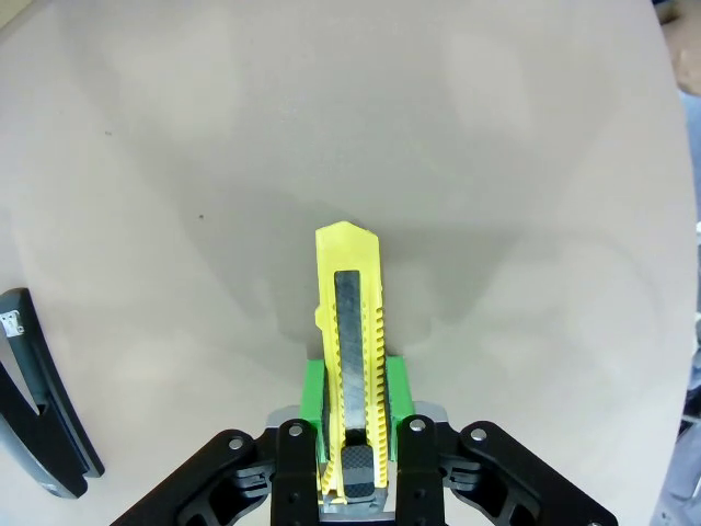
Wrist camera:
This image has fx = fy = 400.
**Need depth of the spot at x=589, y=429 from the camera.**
16.1 centimeters

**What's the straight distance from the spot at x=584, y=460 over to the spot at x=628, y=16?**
21.6 centimeters

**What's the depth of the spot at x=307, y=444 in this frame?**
10.2 centimeters

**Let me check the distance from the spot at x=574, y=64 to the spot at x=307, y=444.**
16.6 centimeters

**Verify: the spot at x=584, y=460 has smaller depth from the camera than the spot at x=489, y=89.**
no

